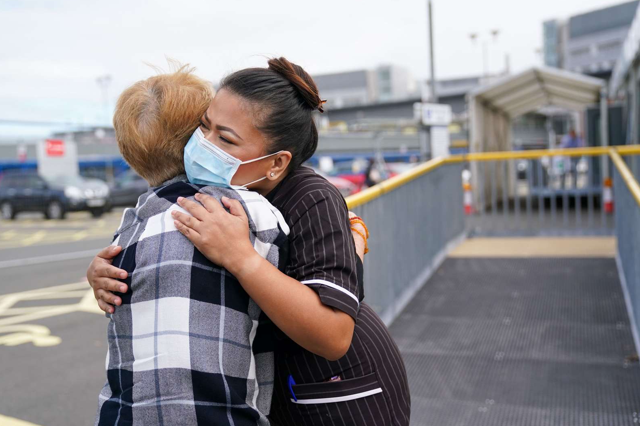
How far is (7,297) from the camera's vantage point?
25.1 ft

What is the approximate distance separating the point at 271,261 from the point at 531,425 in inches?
103

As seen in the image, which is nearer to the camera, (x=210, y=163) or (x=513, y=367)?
(x=210, y=163)

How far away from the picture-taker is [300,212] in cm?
132

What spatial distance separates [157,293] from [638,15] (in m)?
11.3

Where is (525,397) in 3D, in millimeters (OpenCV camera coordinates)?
(1247, 1120, 3684)

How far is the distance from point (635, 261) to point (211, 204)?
3870 mm

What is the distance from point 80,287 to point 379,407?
7.52 meters

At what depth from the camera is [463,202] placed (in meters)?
8.92

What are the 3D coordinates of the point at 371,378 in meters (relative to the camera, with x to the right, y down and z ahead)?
(0.12, 0.39, 1.44)

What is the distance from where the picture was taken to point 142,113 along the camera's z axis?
1.41 metres

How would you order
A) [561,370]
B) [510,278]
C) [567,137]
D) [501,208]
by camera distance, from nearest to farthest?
[561,370], [510,278], [501,208], [567,137]

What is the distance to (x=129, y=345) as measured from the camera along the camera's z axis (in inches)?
49.1

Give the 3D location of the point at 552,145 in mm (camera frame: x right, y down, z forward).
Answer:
(15288, -4446, 39991)

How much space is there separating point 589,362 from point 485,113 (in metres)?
12.5

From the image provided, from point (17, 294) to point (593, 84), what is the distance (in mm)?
11782

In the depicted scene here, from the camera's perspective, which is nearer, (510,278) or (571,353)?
(571,353)

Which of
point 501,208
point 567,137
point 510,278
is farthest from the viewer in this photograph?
point 567,137

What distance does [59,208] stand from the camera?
20975 millimetres

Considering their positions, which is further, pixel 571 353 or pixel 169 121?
pixel 571 353

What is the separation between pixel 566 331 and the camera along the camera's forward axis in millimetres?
4799

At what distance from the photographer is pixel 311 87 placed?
139 cm

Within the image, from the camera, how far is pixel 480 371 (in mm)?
4144
